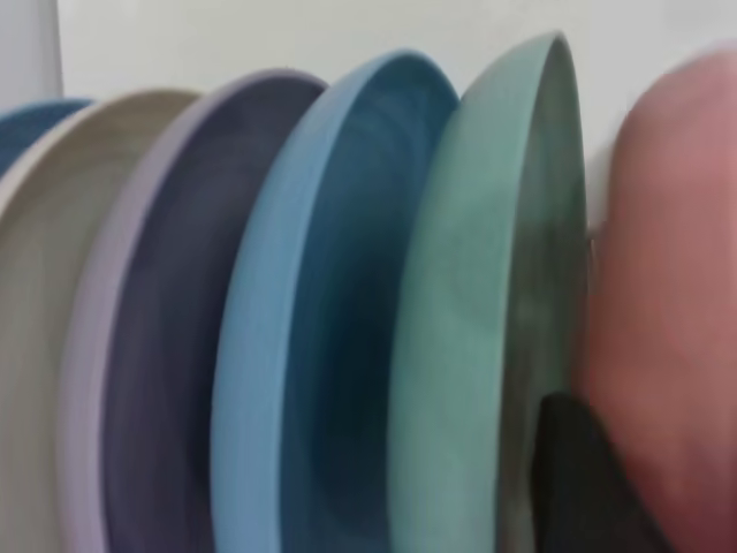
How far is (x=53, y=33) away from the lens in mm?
365

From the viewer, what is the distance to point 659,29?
0.287 m

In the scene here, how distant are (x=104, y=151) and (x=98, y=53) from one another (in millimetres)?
179

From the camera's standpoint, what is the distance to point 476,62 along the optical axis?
1.016ft

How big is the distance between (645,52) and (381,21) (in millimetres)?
113

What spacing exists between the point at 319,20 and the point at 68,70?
13.7 cm

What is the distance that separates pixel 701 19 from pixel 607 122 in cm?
5.2

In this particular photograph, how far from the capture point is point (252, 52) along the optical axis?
337 mm

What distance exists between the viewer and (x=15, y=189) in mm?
181

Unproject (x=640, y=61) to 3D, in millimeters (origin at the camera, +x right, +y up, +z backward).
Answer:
(108, 91, -290)

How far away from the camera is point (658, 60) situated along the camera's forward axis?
0.946ft

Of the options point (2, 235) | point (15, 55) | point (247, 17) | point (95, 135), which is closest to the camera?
point (2, 235)

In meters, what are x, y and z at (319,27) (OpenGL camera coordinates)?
(-0.026, 0.119, -0.327)

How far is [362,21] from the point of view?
321mm

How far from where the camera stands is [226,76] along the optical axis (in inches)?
13.48

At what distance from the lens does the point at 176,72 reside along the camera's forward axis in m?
0.349

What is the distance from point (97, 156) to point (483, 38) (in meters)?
0.176

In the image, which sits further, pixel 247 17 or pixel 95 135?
pixel 247 17

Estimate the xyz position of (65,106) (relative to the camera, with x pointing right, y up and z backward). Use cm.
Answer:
(-9.8, 5.6, -22.4)

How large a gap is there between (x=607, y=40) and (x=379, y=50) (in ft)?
0.321

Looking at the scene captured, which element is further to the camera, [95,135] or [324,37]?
[324,37]

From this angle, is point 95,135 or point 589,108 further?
point 589,108

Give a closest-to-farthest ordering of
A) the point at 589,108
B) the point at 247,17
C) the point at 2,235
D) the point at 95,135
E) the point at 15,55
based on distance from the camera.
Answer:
the point at 2,235 < the point at 95,135 < the point at 589,108 < the point at 247,17 < the point at 15,55
